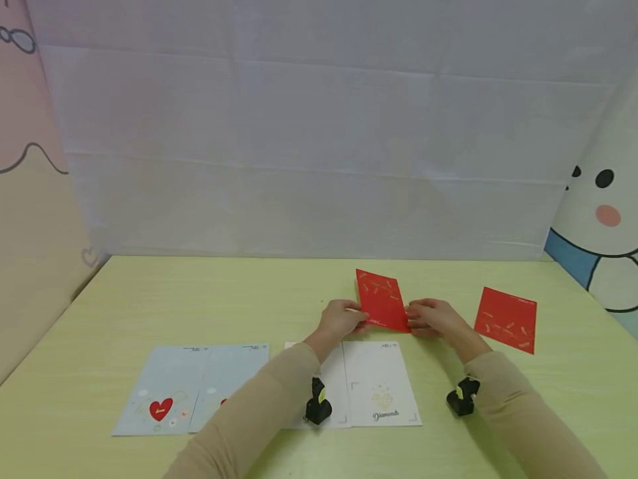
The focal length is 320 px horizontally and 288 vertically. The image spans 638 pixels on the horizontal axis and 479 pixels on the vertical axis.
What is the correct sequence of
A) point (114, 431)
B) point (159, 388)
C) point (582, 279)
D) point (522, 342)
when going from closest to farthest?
point (114, 431) < point (159, 388) < point (522, 342) < point (582, 279)

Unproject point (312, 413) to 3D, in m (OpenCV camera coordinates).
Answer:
(-0.008, 0.240, 0.397)

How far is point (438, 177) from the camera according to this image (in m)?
0.61

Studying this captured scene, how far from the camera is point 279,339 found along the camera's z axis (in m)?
0.53

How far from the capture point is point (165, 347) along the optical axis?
50.1 cm

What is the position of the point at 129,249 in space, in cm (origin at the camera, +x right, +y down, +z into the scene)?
(-39.3, 2.2, 65.2)

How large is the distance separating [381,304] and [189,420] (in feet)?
1.14

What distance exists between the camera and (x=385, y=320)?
54.2 cm

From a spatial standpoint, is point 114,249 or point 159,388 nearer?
point 159,388

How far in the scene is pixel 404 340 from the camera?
52.9 centimetres

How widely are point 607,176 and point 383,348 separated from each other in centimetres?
55.0

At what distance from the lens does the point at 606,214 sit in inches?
23.63

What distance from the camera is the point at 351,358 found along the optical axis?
499 mm

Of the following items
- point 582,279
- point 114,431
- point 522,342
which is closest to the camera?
point 114,431

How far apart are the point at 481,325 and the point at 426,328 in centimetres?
10.4

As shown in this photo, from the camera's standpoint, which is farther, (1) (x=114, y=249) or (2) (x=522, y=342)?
(1) (x=114, y=249)

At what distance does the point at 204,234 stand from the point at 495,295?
58.4 cm

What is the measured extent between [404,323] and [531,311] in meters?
0.24

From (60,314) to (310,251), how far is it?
1.491 ft

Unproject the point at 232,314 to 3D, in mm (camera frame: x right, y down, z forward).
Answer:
(-151, 145, 555)

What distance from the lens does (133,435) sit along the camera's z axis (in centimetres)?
39.8

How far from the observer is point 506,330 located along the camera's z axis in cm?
55.3

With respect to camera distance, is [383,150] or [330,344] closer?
[330,344]
